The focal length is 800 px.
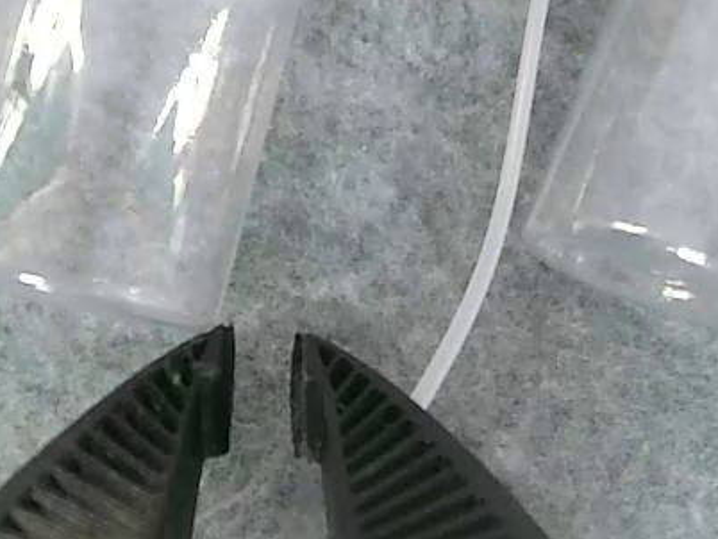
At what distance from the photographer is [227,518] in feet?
0.448

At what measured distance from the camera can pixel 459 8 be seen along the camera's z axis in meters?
0.147

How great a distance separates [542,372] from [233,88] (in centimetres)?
7.5

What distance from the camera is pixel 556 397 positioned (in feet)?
0.488

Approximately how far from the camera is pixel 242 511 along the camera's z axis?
13.7cm

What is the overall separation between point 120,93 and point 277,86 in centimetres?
2.7

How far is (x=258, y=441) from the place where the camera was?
0.453 ft

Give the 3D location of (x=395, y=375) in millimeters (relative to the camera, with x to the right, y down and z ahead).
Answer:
(6, 19, 143)

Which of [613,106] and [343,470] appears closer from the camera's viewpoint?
[343,470]

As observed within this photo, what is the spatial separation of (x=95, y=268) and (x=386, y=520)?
0.225ft

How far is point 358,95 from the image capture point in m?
0.144

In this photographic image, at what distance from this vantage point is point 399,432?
0.361 feet

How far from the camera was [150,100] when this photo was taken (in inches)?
5.41

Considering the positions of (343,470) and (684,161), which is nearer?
(343,470)

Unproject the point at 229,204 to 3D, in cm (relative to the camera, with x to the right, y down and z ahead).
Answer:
(-2.3, -1.1, 13.9)

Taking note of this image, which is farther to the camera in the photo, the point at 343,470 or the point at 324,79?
the point at 324,79

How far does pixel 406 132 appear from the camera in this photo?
0.144m

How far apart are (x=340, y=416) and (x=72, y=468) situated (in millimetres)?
35

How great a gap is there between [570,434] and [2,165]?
0.110 metres

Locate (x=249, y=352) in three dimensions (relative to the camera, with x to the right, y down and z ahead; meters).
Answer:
(-0.019, 0.014, 0.138)

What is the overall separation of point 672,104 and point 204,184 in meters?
0.089
